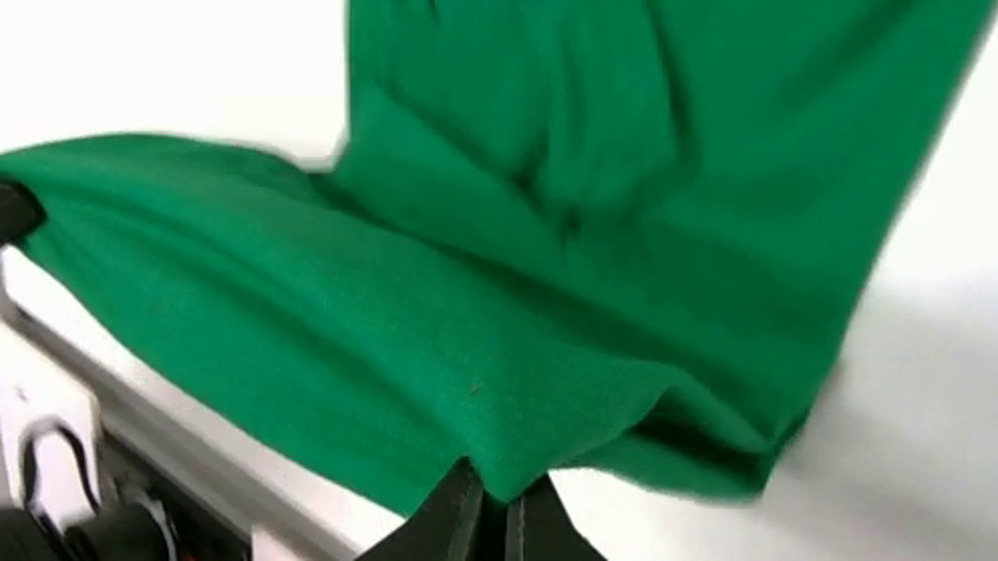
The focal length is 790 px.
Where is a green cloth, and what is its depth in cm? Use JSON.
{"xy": [588, 238], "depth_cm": 28.0}
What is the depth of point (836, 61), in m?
0.220
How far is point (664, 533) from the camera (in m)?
0.302
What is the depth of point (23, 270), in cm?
59.8
